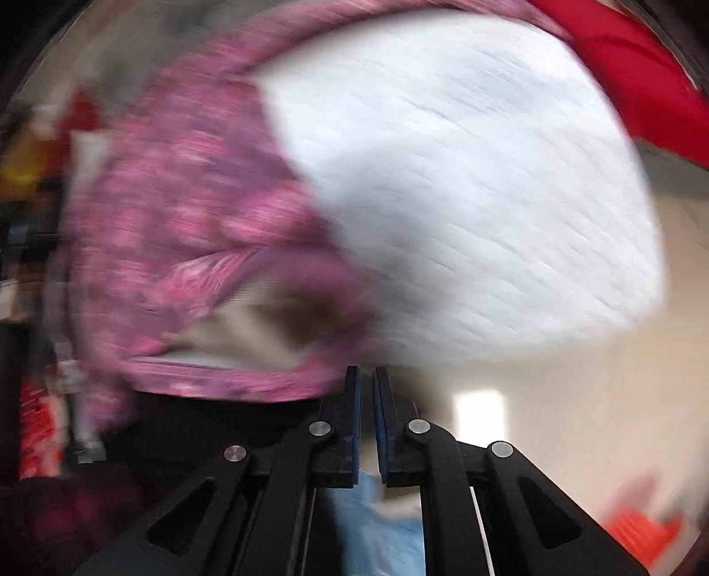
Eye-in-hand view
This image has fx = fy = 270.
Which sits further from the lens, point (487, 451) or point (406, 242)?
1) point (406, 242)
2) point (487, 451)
1
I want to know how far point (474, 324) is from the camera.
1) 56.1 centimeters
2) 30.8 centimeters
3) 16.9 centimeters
3
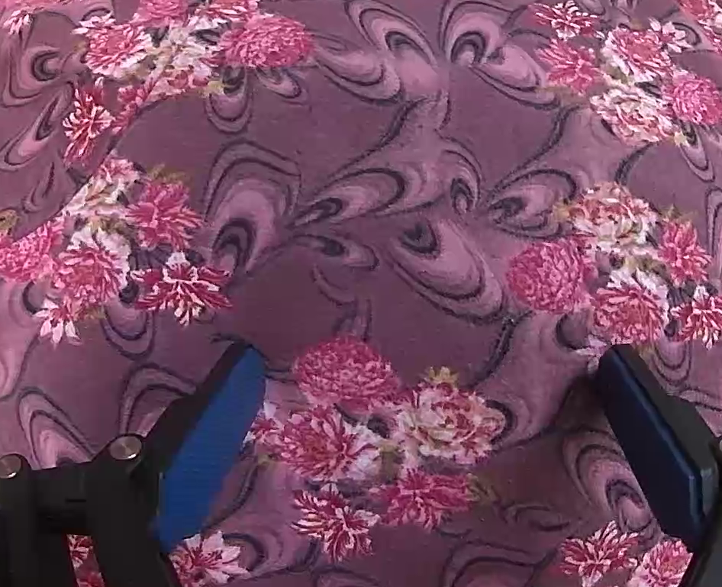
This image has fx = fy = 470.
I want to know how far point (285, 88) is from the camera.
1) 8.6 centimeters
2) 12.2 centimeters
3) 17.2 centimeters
2
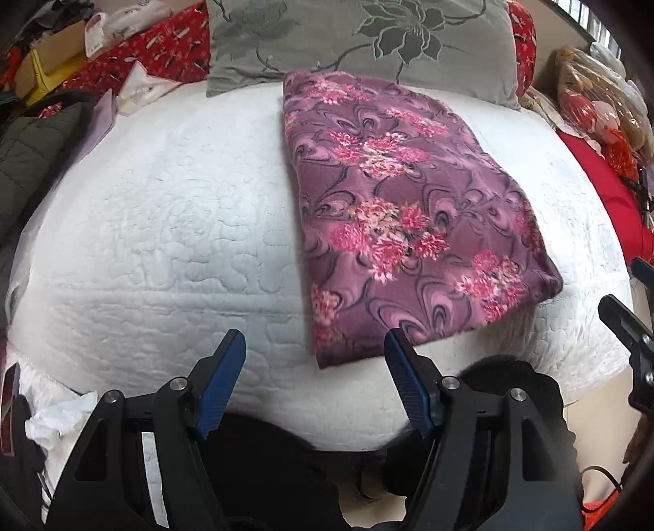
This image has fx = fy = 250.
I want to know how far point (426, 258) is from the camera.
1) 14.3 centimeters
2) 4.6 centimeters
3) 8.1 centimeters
1
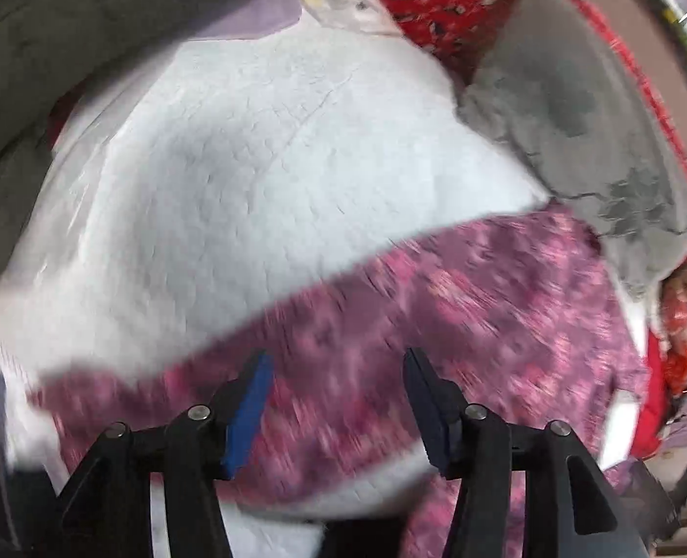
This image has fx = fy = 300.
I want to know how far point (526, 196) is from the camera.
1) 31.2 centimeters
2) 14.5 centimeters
1
